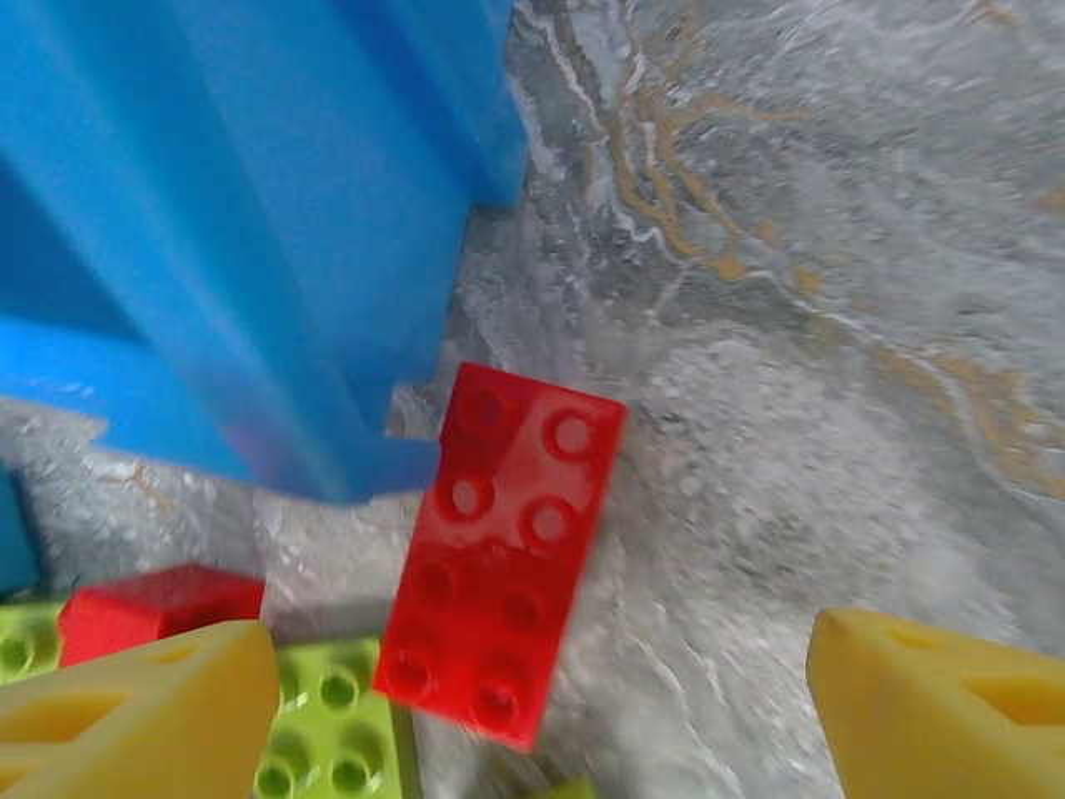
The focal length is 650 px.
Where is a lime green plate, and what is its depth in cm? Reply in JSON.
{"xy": [335, 733], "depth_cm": 12.9}
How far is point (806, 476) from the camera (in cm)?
12.6
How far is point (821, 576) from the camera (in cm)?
12.4
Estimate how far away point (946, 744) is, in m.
0.064
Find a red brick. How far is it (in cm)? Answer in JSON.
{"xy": [501, 551], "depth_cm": 11.6}
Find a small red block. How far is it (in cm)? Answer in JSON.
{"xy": [158, 608], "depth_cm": 11.7}
